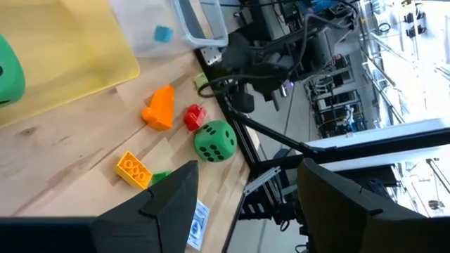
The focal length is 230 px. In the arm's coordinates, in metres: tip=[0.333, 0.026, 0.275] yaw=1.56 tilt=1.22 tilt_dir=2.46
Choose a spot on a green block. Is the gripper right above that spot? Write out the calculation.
Green block: at (214, 139)
Going straight down, the gripper lands at: (4, 210)
Error right in the picture ~ 0.299 m
Error up in the picture ~ 0.186 m
Picture right, in the arm's axes = (cos(yaw), sin(yaw)) = (cos(1.56), sin(1.56)) = (0.011, 1.000)
Picture up, in the arm's axes = (-sin(yaw), cos(yaw)) = (-1.000, 0.011)
Move = error right * picture right + error up * picture up = 0.299 * (0.011, 1.000) + 0.186 * (-1.000, 0.011) = (-0.183, 0.301) m
Goal = tip + move = (0.333, 0.026) + (-0.183, 0.301) = (0.150, 0.327) m
Length of the move = sqrt((-0.183)**2 + 0.301**2) = 0.352 m
Lined up (within 0.02 m)? 0.352 >= 0.02, so no
